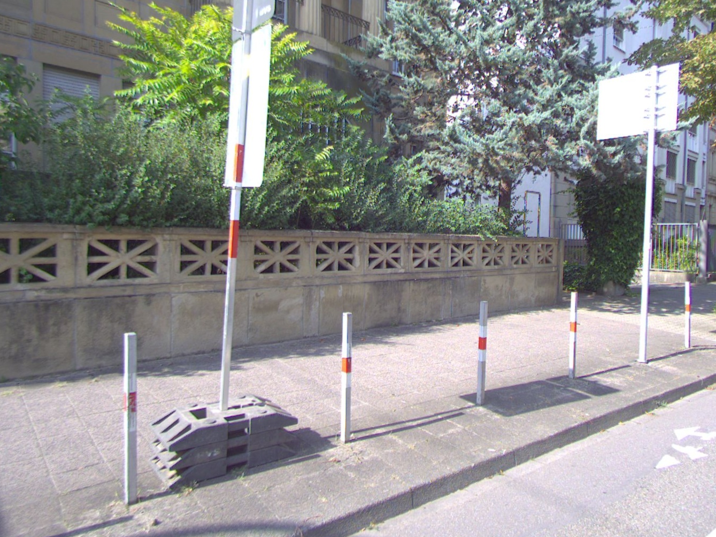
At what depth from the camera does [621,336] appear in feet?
25.5

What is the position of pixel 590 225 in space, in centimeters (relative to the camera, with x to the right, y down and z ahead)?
(592, -104, 1328)

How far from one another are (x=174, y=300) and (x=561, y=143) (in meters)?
7.06

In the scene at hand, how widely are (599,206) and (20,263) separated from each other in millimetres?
12074

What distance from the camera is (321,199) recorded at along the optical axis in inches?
290

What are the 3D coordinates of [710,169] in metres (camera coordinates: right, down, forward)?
(24.71, -6.63, 36.21)

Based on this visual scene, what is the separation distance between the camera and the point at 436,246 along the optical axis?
8.67 m

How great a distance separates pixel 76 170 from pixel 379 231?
15.4 feet

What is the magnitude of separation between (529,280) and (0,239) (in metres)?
8.63

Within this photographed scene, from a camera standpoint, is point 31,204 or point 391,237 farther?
point 391,237

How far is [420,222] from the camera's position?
8798 mm

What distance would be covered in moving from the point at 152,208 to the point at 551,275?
8.27m

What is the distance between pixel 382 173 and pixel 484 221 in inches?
86.7

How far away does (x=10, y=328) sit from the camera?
16.0ft

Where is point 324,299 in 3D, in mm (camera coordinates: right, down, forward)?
(-436, 395, 7153)

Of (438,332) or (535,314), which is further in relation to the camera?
(535,314)

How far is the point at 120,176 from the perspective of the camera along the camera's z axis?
5.25 metres

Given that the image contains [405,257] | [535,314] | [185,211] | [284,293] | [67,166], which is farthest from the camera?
[535,314]

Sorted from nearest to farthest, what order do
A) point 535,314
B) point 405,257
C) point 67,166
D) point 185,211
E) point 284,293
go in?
point 67,166, point 185,211, point 284,293, point 405,257, point 535,314

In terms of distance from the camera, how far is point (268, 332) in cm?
661

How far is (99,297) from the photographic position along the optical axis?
534 centimetres

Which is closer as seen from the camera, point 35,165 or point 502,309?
point 35,165

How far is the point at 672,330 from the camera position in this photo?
8.81 meters
